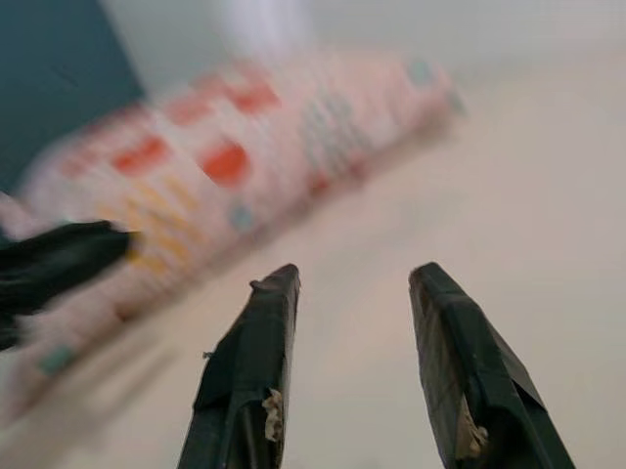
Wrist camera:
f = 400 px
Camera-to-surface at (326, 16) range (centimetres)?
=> Roughly 85.5cm.
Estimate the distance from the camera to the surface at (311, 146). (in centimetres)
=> I'd estimate 49.4cm.
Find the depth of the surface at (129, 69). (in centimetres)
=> Maybe 95.1cm.
